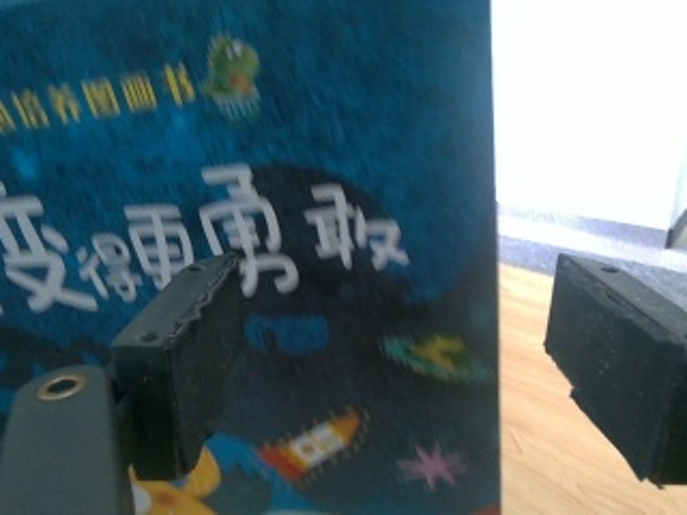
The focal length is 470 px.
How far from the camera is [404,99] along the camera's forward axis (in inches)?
4.41

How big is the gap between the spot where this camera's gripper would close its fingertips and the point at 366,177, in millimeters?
30

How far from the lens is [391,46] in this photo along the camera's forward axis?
108 mm

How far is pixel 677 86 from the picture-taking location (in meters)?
1.497

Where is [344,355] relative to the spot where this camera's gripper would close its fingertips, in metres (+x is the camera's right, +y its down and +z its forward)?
(-0.011, 0.024, 0.032)

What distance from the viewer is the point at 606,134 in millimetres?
1709

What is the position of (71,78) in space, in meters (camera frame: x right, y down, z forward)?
(-0.072, -0.048, 0.125)

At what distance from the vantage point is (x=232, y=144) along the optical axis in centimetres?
12.5

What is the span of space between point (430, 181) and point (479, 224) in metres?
0.017

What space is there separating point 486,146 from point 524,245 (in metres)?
1.848

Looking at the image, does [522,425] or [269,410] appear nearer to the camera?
[269,410]

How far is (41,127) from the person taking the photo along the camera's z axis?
133 millimetres

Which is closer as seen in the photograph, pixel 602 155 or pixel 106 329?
pixel 106 329

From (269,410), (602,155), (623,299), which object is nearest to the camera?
(623,299)

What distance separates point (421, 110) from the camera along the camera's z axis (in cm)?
11.2

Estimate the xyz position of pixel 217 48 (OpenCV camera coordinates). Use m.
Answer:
(-0.031, -0.052, 0.115)

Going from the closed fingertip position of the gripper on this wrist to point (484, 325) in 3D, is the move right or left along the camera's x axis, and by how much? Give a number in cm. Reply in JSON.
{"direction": "right", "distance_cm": 2.9}

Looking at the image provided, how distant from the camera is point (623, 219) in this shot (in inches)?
70.31

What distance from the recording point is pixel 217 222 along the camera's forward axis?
0.441ft

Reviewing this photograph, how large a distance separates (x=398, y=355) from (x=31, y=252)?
12.1cm

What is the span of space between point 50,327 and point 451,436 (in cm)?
14.0

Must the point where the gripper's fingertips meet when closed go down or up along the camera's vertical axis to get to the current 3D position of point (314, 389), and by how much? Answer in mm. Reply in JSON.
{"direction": "down", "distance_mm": 36}

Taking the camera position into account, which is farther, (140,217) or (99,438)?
(140,217)

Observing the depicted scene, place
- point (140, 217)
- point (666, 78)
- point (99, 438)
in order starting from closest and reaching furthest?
point (99, 438)
point (140, 217)
point (666, 78)

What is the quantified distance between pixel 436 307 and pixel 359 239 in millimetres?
30

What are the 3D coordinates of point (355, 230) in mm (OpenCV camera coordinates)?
(3, -7, 128)

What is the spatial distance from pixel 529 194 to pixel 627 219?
40.6 cm
